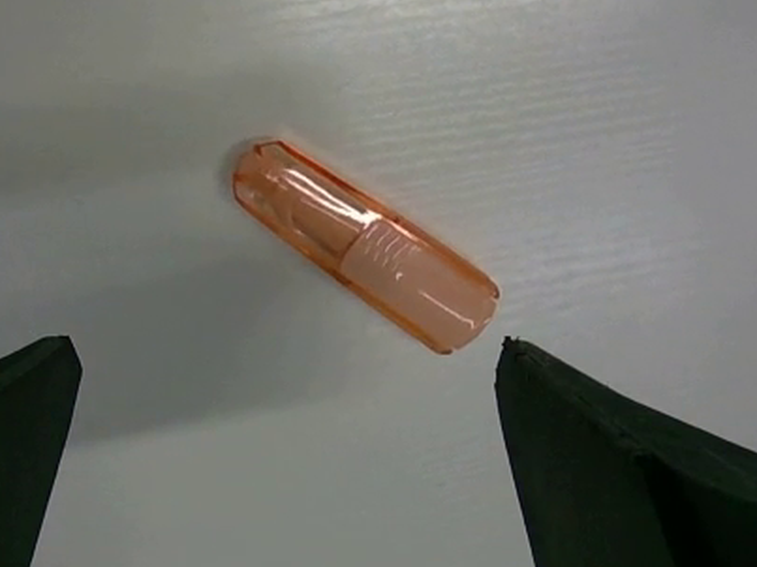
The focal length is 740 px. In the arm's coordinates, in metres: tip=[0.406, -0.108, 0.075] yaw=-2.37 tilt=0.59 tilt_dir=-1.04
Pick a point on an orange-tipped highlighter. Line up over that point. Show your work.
Orange-tipped highlighter: pixel (401, 269)
Where the gripper would land: (253, 262)
Offset right in the image ≈ 0.040 m
Offset up in the image ≈ -0.002 m
Image right, in the arm's axes = (cos(yaw), sin(yaw)) = (cos(-2.37), sin(-2.37)) = (-0.717, -0.697)
Image up, in the arm's axes = (-sin(yaw), cos(yaw)) = (0.697, -0.717)
Move = offset right * image right + offset up * image up = 0.040 * (-0.717, -0.697) + (-0.002) * (0.697, -0.717) = (-0.030, -0.026) m
Goal = tip + move = (0.406, -0.108) + (-0.030, -0.026) = (0.376, -0.134) m
Length of the move = sqrt((-0.030)^2 + (-0.026)^2) = 0.040 m
Already lined up (within 0.02 m)? 0.040 >= 0.02, so no
